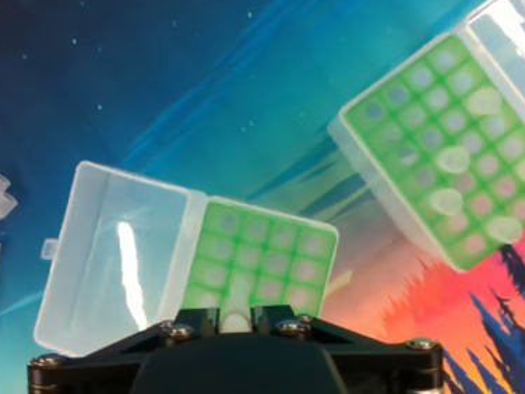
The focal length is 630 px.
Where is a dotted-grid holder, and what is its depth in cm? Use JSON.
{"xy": [436, 126], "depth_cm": 38.7}
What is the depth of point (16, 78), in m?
0.530
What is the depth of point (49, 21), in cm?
53.0
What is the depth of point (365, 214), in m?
0.519
